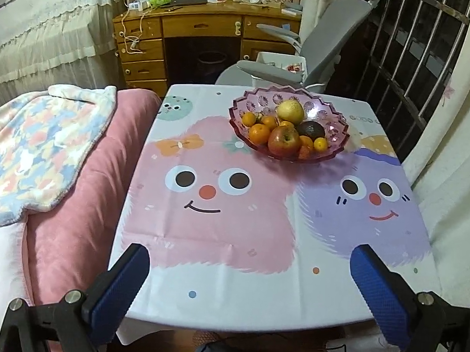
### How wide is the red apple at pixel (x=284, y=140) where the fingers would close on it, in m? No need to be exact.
My estimate is 0.07 m.

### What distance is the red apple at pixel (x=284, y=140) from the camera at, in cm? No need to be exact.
The red apple at pixel (x=284, y=140) sits about 46 cm away.

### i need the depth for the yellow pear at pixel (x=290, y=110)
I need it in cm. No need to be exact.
About 54 cm.

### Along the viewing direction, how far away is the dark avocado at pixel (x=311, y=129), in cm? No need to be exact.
52 cm or so.

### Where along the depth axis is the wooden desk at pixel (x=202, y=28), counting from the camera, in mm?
About 1203 mm.

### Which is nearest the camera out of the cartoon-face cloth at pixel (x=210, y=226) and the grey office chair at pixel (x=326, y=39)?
It looks like the cartoon-face cloth is nearer.

